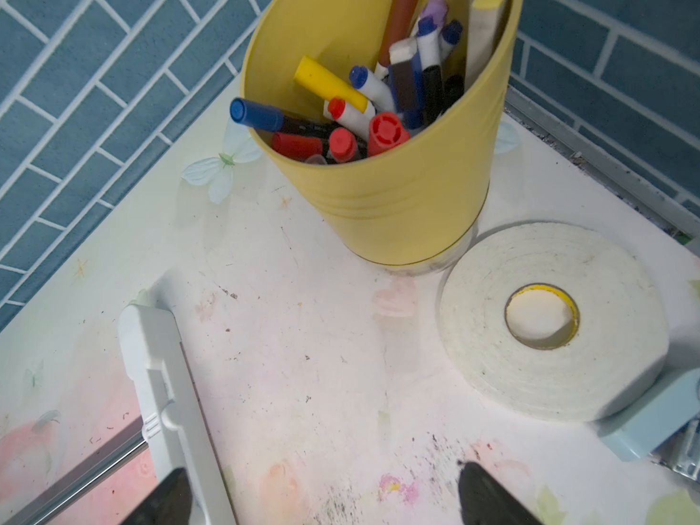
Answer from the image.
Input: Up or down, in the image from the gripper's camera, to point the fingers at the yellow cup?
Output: up
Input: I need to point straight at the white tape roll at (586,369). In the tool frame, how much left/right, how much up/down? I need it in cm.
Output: right 16.4, down 3.8
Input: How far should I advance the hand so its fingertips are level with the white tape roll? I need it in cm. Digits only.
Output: 9.6
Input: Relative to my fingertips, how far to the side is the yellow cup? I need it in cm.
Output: right 3.6
